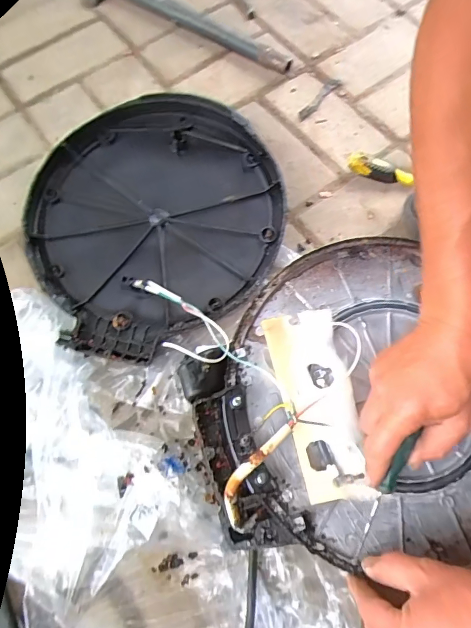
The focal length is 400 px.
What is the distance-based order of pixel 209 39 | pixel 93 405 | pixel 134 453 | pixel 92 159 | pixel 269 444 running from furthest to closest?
pixel 209 39
pixel 92 159
pixel 93 405
pixel 134 453
pixel 269 444

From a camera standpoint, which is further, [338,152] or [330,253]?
[338,152]

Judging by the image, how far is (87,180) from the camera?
1.683 ft

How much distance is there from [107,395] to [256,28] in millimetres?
590

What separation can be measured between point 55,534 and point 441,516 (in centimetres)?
34.5

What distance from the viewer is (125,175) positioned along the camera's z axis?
0.515 metres

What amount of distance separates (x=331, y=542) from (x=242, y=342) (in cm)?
19.3

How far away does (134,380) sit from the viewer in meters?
0.444

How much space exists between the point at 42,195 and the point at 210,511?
42.2 centimetres

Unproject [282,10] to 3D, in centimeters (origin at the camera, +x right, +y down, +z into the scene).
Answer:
(7.5, -49.0, 63.7)

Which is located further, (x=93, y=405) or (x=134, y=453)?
(x=93, y=405)

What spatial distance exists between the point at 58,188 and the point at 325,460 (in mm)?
449

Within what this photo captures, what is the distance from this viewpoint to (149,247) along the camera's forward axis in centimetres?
48.9

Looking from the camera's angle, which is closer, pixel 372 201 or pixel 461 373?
pixel 461 373

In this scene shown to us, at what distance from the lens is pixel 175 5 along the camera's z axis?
637mm

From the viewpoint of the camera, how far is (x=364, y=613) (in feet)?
0.934

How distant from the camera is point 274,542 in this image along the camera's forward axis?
1.138ft

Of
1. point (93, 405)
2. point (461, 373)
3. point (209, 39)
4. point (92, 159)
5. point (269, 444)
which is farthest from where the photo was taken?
point (209, 39)

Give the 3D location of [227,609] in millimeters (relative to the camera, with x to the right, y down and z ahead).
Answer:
(-7, 273, 364)

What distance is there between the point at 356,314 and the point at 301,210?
181 mm

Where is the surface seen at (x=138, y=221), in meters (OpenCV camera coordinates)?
(-0.123, -0.117, 0.502)

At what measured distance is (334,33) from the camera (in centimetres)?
62.4

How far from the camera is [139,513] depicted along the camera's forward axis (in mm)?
360
